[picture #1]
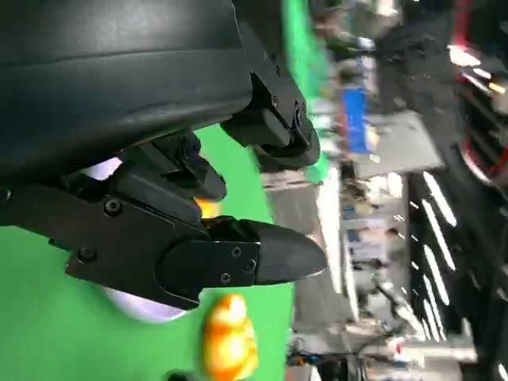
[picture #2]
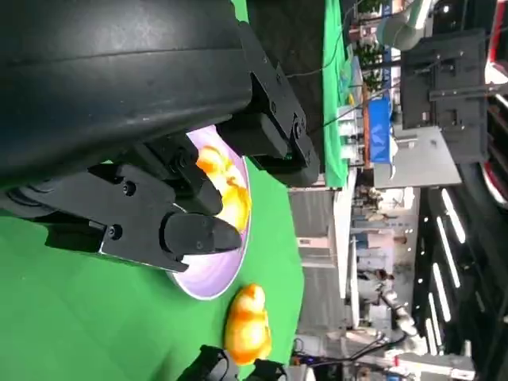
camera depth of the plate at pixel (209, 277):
1.2 ft
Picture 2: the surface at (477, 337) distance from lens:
13.3 ft
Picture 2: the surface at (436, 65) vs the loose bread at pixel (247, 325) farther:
The surface at (436, 65)
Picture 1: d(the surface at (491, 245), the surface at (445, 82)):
7.8 ft
